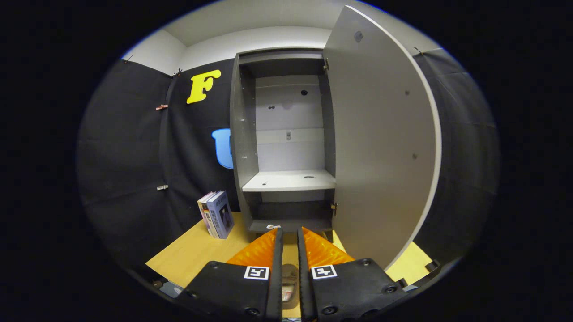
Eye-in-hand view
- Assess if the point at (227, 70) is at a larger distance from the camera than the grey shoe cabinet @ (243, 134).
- Yes.
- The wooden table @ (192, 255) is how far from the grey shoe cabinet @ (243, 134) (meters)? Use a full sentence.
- Measured in 3D, the distance from the grey shoe cabinet @ (243, 134) to the wooden table @ (192, 255) is 0.607 m.
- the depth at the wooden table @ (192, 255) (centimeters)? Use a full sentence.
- In camera coordinates, the wooden table @ (192, 255) has a depth of 38.5 cm.
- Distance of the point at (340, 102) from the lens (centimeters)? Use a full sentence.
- The z-distance from the camera to the point at (340, 102) is 34.6 cm.
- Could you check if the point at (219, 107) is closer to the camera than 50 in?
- Yes.
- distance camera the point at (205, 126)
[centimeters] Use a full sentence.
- The point at (205, 126) has a depth from the camera of 76.1 cm.
